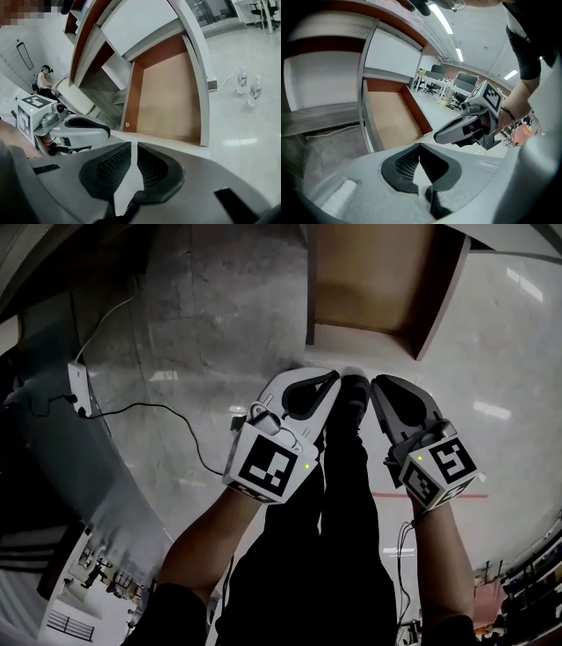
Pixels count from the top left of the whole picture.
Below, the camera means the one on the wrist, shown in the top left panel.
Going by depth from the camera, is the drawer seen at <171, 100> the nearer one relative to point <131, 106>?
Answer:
yes
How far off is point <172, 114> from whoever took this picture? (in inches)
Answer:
About 7 inches.
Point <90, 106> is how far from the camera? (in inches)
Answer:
The depth is 52 inches.
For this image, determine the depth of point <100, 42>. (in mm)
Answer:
That's 209 millimeters.
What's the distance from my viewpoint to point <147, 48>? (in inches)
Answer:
About 8 inches.
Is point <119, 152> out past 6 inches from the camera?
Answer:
no
